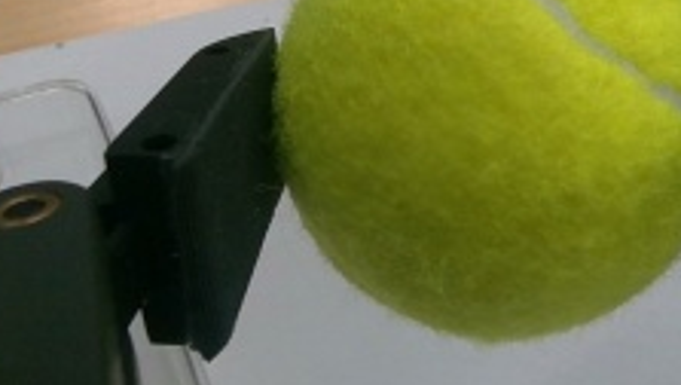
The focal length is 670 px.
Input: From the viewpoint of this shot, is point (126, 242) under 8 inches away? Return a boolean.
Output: true
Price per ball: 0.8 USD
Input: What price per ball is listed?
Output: The listed price is 0.8 USD per ball.
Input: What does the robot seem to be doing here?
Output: Gripping a tennis ball
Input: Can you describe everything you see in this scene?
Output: A fuzzy yellow-green tennis ball with a pale seam sits against a black gripper finger on the left. Behind them is a light grey surface, with a clear, rounded-edged object partly visible at the left. A strip of light brown shows in the top left corner.
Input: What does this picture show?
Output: It shows a close-up of a yellow-green tennis ball touching a black gripper finger above a light grey surface.
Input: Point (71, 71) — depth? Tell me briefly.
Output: The depth is 13.7 inches.
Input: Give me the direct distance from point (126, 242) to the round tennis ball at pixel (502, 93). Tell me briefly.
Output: approx 1.9 inches
